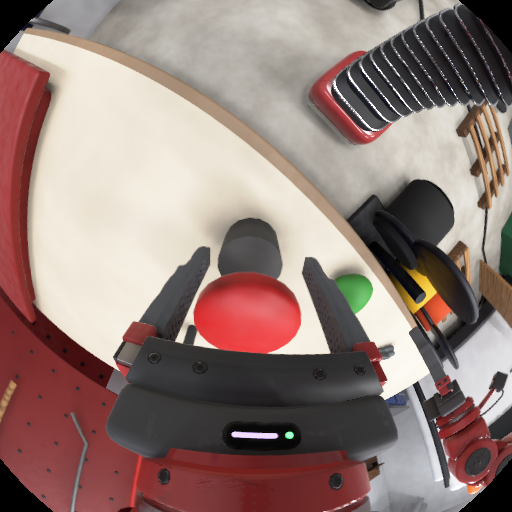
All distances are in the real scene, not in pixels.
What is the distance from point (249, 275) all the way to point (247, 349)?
79 mm

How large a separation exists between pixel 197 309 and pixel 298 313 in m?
0.089

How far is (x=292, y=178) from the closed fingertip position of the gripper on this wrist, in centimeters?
17.1

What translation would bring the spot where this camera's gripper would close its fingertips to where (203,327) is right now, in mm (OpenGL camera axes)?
(-49, -62, 0)

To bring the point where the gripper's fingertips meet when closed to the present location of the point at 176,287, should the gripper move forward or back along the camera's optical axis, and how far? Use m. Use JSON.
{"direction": "back", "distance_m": 0.065}

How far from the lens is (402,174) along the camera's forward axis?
1042mm

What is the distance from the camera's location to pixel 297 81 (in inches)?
31.50

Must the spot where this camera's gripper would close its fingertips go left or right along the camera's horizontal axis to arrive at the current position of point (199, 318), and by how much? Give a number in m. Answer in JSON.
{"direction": "left", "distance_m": 0.051}

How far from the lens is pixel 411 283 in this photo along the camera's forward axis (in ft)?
2.688

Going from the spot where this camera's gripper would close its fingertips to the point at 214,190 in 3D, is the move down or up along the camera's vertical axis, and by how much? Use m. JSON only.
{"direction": "up", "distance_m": 0.104}

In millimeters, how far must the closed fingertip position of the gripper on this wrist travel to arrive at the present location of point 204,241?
185

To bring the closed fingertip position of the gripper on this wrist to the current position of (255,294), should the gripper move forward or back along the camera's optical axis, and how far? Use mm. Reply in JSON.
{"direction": "back", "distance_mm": 18}

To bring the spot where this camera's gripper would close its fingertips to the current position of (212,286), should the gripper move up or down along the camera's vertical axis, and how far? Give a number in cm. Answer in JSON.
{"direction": "down", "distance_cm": 2.1}

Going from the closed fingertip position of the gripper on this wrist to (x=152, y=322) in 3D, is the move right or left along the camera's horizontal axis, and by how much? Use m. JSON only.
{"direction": "left", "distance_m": 0.047}

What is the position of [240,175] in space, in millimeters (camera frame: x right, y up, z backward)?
(-23, 119, -273)

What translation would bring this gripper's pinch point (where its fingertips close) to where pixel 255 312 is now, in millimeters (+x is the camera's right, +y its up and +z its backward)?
(-1, -41, 14)

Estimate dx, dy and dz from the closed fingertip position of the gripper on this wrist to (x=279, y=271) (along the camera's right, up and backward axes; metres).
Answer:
(0.032, -0.018, -0.103)

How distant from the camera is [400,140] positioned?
0.922 metres

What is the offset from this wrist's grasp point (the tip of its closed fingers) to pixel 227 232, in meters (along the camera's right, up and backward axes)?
(-0.046, 0.041, -0.139)
